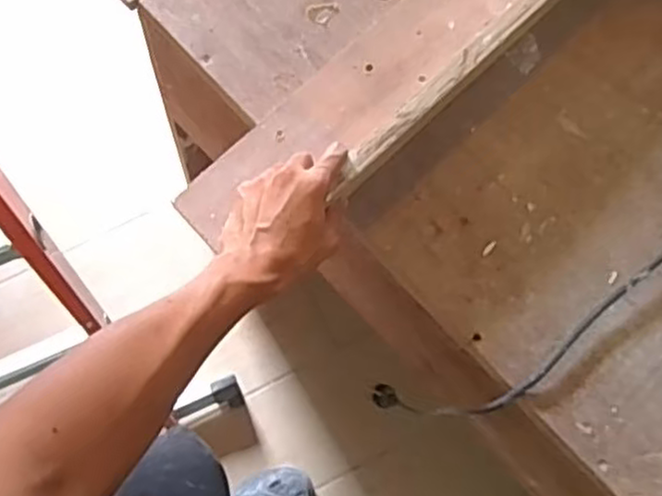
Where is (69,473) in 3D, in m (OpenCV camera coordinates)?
(-0.120, 0.101, 0.328)

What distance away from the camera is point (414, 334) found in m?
0.783

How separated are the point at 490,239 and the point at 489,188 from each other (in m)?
0.048

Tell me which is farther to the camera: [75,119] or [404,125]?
[75,119]

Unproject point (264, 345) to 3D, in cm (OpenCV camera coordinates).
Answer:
(-12.8, 17.5, 135.5)

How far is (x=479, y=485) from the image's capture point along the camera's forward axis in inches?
53.14

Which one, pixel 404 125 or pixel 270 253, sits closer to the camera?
pixel 270 253

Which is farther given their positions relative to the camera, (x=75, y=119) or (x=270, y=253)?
(x=75, y=119)

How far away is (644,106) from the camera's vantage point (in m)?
0.732

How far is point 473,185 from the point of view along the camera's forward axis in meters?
0.692

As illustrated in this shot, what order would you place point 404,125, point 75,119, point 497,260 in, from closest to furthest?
point 404,125 → point 497,260 → point 75,119

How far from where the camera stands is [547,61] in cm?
72.3

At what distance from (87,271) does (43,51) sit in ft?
1.965

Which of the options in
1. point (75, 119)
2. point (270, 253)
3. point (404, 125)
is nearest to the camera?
point (270, 253)

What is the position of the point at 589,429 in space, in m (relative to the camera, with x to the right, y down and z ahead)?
(0.214, 0.148, 0.666)

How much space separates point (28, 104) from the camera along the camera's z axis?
1.823 meters

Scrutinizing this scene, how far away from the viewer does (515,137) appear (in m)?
0.702

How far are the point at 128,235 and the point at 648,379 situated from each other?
1.381 metres

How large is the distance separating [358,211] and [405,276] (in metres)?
0.073

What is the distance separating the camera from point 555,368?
66.3 cm

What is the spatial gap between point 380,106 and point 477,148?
3.95 inches

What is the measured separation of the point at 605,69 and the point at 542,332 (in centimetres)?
26.8

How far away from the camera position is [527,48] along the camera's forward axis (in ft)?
2.384
